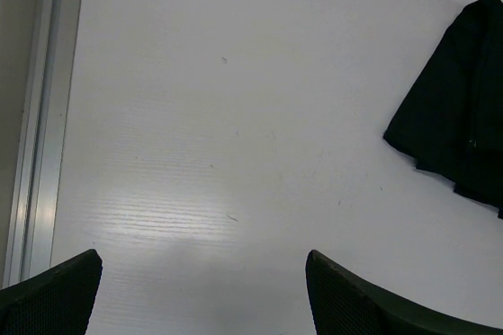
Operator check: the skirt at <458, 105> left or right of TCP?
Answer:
Right
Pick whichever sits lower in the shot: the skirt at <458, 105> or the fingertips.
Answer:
The fingertips
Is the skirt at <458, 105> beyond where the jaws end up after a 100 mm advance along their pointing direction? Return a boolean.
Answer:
True
